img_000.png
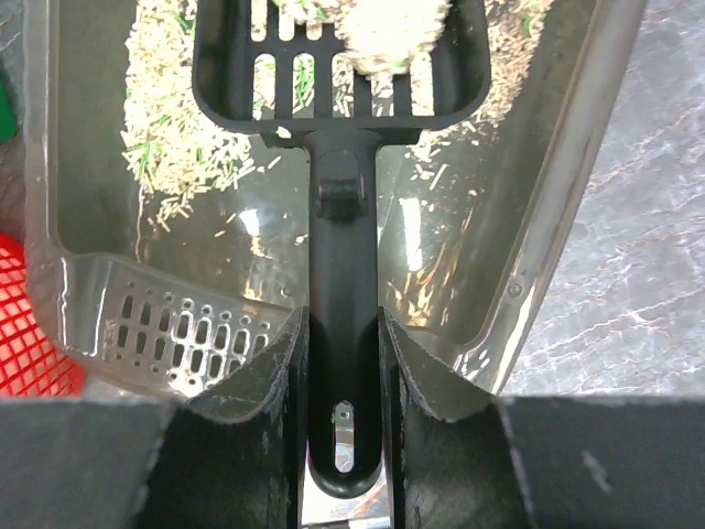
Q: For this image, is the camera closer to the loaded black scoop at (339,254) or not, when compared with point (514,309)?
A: yes
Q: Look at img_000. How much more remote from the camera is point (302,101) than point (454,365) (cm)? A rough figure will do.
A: It's 5cm deeper.
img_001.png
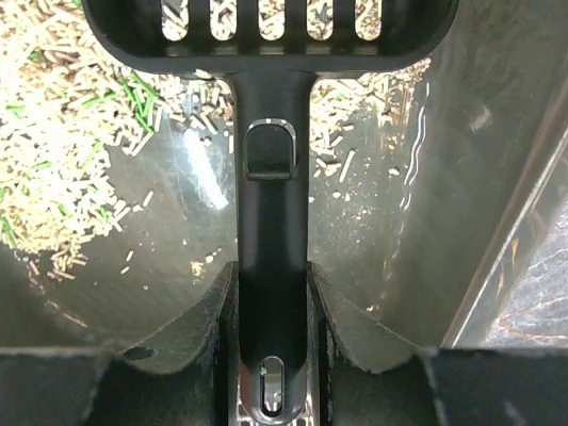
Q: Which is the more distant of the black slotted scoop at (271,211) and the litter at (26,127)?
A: My answer is the litter.
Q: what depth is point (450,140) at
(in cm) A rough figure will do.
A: The camera is 18cm from point (450,140).
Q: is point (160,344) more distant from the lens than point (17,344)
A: no
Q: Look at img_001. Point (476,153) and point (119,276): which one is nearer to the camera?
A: Point (476,153) is the nearer one.
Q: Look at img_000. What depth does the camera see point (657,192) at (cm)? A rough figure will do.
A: Estimated at 26cm.
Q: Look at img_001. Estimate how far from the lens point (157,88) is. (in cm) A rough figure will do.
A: Looks like 17cm.
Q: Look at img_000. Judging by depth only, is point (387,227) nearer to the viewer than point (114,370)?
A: no
